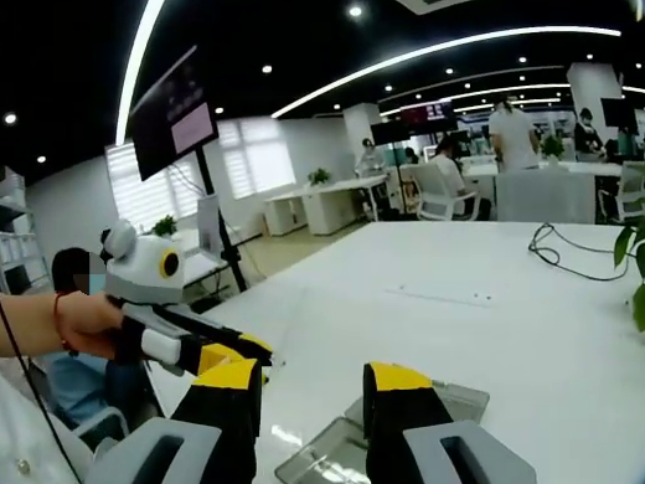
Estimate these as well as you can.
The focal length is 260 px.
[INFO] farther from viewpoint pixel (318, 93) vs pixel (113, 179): pixel (318, 93)
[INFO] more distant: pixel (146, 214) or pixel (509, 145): pixel (146, 214)
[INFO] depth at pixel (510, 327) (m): 0.38
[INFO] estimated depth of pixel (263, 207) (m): 5.46
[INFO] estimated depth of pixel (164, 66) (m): 2.33
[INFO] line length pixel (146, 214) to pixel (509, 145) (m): 5.42
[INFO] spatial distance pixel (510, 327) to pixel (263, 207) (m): 5.40
